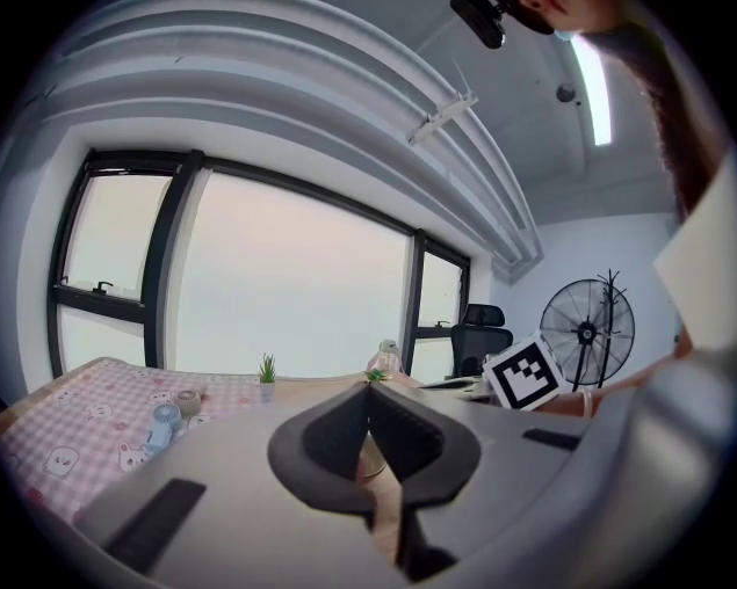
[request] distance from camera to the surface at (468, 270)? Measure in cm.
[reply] 195.2 cm
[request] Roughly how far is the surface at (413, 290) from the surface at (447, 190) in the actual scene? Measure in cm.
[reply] 85.6 cm
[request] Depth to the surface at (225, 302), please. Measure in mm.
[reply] 792 mm
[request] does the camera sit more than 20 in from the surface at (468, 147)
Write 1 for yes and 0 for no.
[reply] 1
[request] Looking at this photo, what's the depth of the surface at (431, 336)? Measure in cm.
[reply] 160.2 cm
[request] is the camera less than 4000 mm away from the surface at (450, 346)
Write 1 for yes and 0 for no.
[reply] 1
